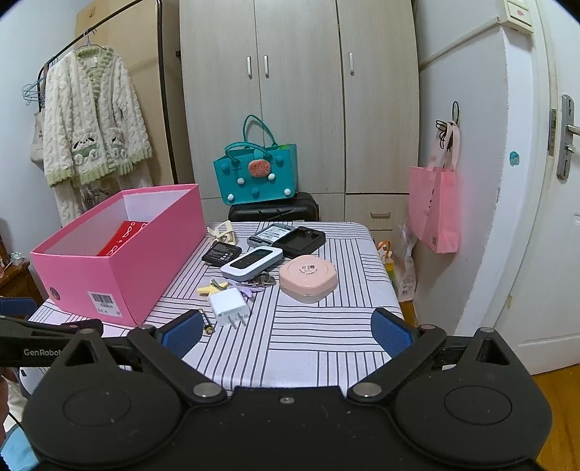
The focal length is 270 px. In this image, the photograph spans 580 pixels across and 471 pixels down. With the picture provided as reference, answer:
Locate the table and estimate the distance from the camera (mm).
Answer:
[326,344], 296 mm

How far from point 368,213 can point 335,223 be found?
0.76m

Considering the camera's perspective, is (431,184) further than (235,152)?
No

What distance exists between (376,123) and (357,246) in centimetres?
84.1

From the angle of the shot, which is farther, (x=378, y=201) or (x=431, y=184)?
(x=378, y=201)

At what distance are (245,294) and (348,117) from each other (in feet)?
3.26

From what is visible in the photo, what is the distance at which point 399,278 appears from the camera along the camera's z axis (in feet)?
4.15

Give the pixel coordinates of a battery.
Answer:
[206, 320]

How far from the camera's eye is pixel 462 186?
71.9 centimetres

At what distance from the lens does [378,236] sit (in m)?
1.33

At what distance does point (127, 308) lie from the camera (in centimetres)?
29.7

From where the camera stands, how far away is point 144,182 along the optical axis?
131.0 centimetres

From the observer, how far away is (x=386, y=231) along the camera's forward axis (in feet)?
4.31

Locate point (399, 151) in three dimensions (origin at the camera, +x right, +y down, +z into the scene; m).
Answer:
(0.522, -0.462, 1.108)

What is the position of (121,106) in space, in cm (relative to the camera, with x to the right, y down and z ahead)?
(-80.2, -70.8, 100.0)

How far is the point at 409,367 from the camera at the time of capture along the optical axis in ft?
0.21

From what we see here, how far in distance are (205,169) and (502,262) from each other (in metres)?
1.25

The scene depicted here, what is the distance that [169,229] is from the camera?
397 mm
